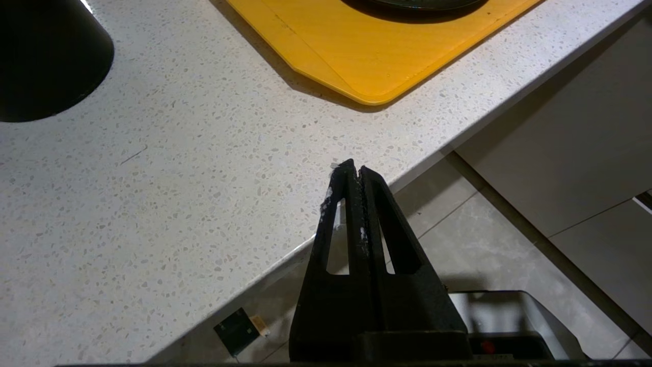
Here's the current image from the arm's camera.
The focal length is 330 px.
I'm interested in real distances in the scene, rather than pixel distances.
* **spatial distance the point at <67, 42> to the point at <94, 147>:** 9.0 cm
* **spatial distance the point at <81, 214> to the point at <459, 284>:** 103.8 cm
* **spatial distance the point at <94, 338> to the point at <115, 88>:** 22.9 cm
